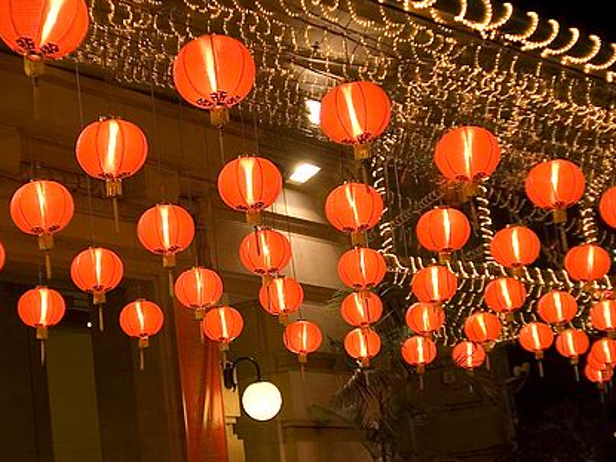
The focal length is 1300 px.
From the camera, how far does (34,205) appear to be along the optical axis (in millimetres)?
8694

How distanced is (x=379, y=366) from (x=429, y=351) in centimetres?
58

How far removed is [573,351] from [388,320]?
2151 millimetres

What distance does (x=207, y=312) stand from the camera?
427 inches

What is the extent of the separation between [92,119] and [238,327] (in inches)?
86.2

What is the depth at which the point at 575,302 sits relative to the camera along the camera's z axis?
13246mm

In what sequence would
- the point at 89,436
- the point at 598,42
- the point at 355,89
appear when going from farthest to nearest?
the point at 89,436
the point at 598,42
the point at 355,89

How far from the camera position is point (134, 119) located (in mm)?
11727

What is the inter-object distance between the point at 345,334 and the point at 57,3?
723 centimetres

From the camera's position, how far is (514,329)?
14015 millimetres

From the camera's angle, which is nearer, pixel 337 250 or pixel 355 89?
pixel 355 89

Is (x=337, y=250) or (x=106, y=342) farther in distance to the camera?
(x=337, y=250)

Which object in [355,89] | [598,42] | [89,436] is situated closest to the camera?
[355,89]

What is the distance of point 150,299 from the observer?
454 inches

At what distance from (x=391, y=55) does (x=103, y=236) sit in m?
2.92

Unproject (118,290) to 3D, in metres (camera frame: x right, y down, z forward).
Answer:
(-1.72, 0.54, 11.63)

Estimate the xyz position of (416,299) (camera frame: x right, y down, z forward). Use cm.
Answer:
(107, 67, 1281)

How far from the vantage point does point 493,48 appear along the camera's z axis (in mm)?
10212

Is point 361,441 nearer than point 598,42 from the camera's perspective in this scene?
No

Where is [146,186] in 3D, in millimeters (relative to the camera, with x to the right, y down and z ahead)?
(-1450, -399, 11579)

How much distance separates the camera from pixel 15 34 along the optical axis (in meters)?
6.82

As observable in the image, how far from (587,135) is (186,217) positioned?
4.23 m

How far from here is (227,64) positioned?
306 inches
